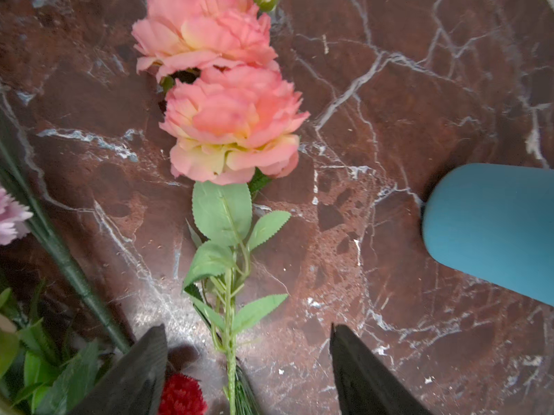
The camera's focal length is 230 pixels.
I need to move sideways to line up with the blue vase seen at (500, 233), and the move is 191 millimetres to the right.
The gripper's remaining advance to be level with the blue vase seen at (500, 233) is 86 millimetres.
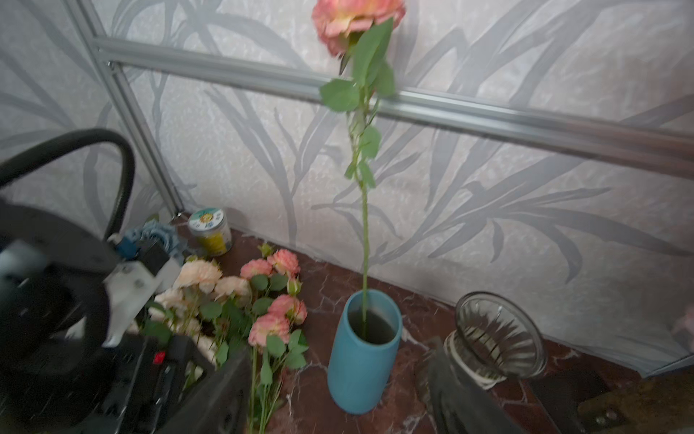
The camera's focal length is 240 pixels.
I need to move sideways to line up with the blue vase seen at (363, 349), and the move is 25 millimetres to the right.
The gripper's remaining advance to be level with the blue vase seen at (363, 349) is 119 millimetres.
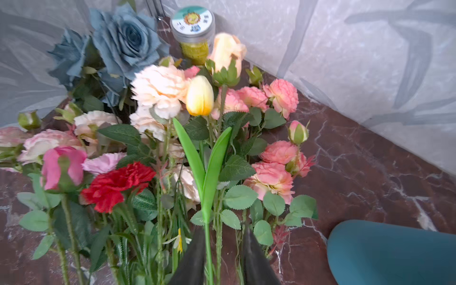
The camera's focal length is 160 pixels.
I need to move sideways to line up with the jar seen at (192, 32), and the move is 56 millimetres to the left.
The gripper's remaining advance to be level with the pink flowers seen at (271, 178) is 113 millimetres.
